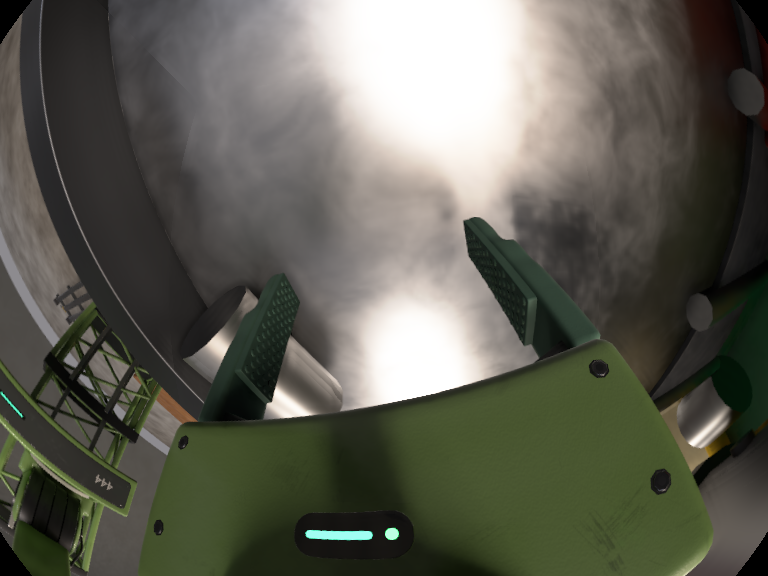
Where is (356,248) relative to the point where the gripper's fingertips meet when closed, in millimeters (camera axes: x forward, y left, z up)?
(32, 13, 12)

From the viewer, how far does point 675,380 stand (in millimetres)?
315

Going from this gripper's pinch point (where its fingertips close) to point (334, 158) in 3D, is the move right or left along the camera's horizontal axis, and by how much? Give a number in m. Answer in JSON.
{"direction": "left", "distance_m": 0.024}

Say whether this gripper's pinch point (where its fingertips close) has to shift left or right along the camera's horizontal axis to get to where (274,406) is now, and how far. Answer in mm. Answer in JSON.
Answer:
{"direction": "left", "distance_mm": 72}

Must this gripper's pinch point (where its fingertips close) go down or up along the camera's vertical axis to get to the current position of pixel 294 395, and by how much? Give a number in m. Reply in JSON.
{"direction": "down", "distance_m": 0.090}

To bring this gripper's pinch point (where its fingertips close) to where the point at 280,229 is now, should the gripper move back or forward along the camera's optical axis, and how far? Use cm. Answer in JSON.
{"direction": "forward", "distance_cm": 2.3}

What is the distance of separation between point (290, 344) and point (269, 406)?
0.048 metres

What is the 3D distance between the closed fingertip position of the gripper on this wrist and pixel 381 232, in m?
0.034

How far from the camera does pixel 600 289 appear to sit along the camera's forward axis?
0.662ft

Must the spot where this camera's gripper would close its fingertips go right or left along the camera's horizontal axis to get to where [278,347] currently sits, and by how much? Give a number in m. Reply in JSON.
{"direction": "left", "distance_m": 0.044}

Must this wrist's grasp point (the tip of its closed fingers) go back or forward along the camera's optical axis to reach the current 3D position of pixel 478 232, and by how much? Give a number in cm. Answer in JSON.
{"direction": "back", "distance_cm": 2.8}

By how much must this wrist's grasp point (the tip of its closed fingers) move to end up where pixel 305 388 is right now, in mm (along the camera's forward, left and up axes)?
(39, 52, -87)

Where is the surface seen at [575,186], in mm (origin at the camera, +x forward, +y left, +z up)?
(150, -134, 71)

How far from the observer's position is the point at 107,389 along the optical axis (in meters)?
2.015

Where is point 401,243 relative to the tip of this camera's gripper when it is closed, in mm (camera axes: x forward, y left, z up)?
(31, -16, 15)

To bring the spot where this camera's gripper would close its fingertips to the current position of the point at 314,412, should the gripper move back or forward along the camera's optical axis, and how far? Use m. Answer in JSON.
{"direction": "forward", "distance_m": 0.044}

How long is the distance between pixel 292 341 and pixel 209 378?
0.223ft

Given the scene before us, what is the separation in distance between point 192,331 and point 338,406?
0.428 feet

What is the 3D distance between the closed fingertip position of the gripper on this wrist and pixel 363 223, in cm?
3.6

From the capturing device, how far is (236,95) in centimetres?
11.7
